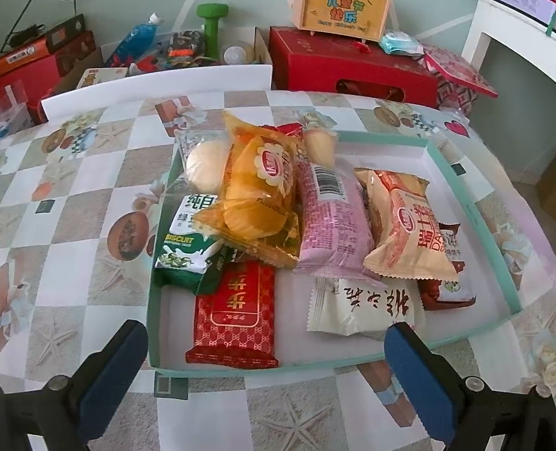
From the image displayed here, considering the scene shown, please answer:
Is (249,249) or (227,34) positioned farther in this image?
(227,34)

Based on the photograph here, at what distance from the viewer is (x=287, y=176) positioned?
0.174m

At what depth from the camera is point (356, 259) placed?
0.169 meters

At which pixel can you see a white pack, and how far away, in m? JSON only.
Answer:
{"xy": [360, 305], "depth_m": 0.183}

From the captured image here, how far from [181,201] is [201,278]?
0.240 ft

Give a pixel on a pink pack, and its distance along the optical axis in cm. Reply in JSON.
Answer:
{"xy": [332, 223], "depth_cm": 17.2}

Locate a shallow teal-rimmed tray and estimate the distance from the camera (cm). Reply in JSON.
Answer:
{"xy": [477, 213], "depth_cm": 23.6}

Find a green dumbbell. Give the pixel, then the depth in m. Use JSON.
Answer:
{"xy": [213, 28], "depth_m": 0.524}

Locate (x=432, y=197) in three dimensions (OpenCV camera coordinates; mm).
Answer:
(172, -32, 282)

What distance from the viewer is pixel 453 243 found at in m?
0.212

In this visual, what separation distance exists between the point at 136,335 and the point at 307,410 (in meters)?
0.128

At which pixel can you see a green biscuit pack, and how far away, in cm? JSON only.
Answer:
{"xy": [185, 251], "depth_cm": 18.1}

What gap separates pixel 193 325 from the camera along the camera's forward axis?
178 millimetres

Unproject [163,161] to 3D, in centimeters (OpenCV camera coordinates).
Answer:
(-12.5, -7.2, 29.3)

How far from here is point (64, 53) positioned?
0.391 metres

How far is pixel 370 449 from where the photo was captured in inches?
5.48

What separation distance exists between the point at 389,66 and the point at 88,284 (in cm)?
58.3

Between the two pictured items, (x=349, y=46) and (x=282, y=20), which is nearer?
(x=349, y=46)

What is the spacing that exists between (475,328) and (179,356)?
0.236 meters

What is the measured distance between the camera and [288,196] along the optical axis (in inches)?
6.78

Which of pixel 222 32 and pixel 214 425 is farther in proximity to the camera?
pixel 222 32

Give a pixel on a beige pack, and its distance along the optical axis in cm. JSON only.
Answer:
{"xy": [406, 227], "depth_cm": 16.2}

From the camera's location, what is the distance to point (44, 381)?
0.450ft
